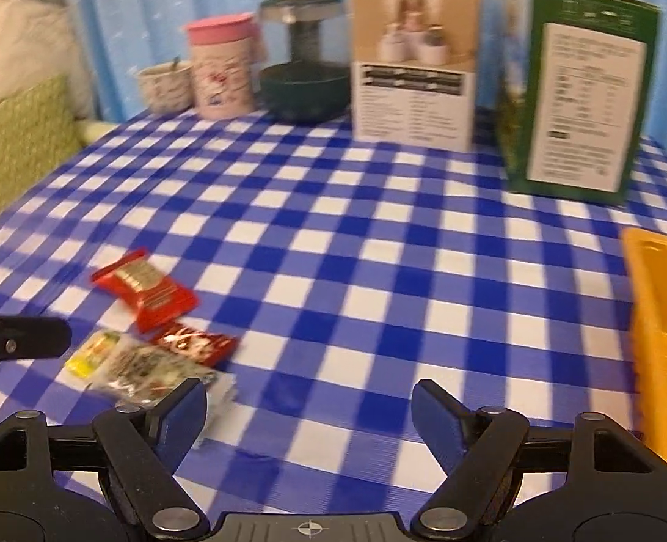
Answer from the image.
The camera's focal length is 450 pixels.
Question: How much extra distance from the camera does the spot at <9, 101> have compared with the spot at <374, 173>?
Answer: Approx. 17.7 in

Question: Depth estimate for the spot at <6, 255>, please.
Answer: Approx. 14.4 in

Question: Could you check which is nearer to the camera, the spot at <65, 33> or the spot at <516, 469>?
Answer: The spot at <516, 469>

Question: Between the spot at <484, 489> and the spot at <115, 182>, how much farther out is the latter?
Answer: Approx. 15.3 in

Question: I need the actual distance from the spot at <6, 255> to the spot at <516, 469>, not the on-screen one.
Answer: Approx. 18.0 in

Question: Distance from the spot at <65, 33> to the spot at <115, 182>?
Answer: Approx. 39.0 in

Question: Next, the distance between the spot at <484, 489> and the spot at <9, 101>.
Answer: Approx. 49.8 in

